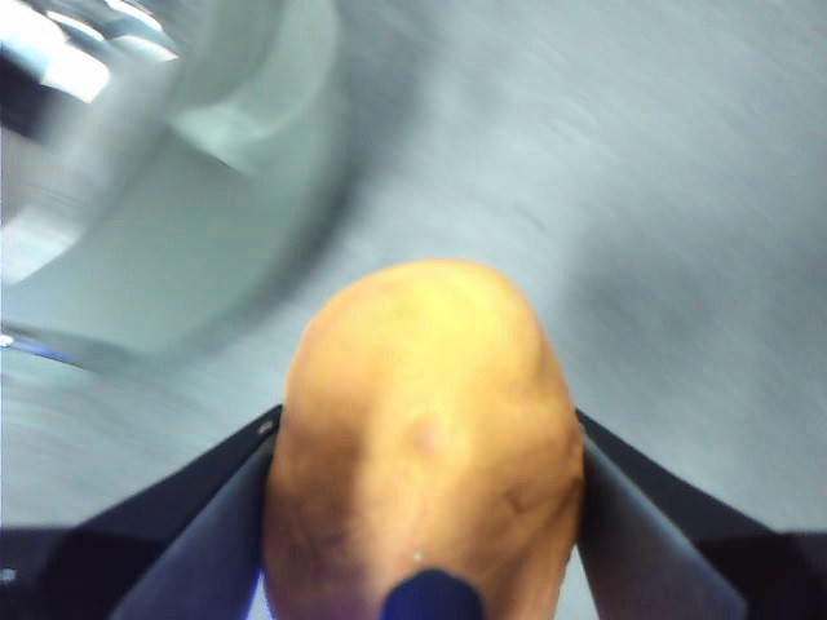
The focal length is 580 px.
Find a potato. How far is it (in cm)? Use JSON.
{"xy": [427, 413], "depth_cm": 8.7}
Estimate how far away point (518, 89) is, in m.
0.308
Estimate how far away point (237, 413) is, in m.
0.305
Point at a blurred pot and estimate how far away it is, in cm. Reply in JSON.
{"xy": [194, 233], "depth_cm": 22.4}
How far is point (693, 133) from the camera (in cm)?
28.5
